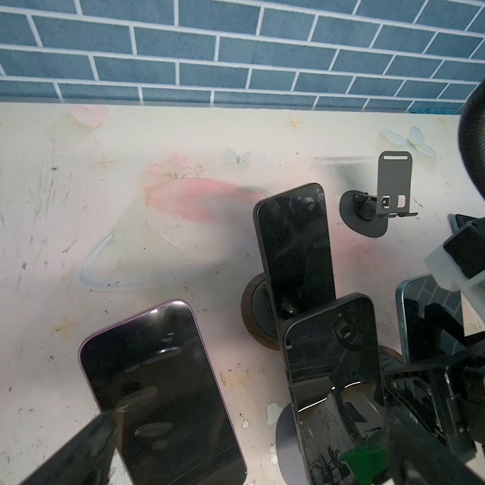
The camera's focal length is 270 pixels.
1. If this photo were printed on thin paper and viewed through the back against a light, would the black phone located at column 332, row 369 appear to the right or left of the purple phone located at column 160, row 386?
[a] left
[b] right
a
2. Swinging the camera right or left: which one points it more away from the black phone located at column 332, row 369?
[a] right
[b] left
b
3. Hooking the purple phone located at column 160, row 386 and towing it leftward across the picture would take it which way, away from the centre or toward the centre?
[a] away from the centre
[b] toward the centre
a
